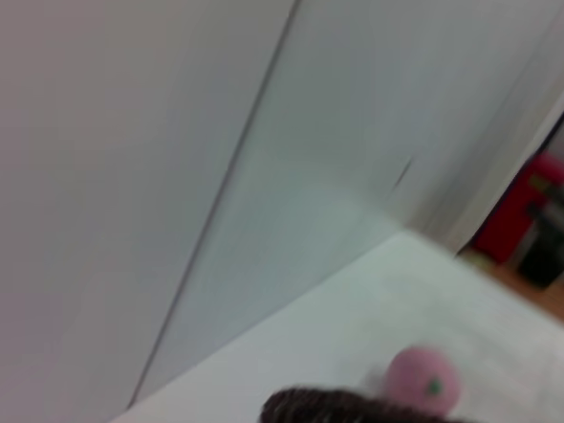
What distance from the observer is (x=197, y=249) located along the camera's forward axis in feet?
1.15

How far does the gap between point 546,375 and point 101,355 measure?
0.56m

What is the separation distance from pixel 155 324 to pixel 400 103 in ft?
0.93

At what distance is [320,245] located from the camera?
57.5 cm

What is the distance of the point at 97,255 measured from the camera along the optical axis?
0.887ft

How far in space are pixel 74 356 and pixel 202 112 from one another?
5.79 inches

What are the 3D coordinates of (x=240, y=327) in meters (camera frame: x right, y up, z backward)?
(-0.037, -0.104, -0.517)

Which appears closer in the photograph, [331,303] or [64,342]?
[64,342]

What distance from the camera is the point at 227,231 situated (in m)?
0.37

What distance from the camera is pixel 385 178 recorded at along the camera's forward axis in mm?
627

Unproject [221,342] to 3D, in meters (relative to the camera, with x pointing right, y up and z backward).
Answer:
(-0.052, -0.112, -0.497)

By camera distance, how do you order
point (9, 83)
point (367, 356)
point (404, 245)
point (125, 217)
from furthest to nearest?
1. point (404, 245)
2. point (367, 356)
3. point (125, 217)
4. point (9, 83)

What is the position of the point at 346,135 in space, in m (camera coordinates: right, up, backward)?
(0.050, 0.059, -0.449)

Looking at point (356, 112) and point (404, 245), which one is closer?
point (356, 112)

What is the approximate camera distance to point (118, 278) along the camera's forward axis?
0.975ft

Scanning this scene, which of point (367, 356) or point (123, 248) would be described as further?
point (367, 356)

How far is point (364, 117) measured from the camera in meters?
0.46

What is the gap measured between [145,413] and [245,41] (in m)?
0.28

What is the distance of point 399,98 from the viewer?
49.7 cm

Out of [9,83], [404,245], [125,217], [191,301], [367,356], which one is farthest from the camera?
[404,245]

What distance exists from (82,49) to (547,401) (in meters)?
0.64

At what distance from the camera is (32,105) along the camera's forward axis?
7.62 inches

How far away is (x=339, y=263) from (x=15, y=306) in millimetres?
482
